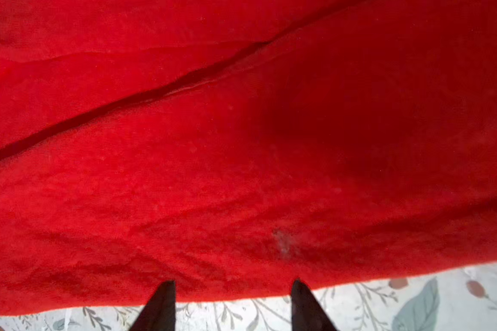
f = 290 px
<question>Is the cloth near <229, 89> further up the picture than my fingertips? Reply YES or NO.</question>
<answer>YES</answer>
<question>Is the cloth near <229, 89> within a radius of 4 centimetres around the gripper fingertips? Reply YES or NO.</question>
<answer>NO</answer>
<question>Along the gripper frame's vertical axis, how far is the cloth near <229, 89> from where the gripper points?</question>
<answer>up by 4.1 centimetres</answer>
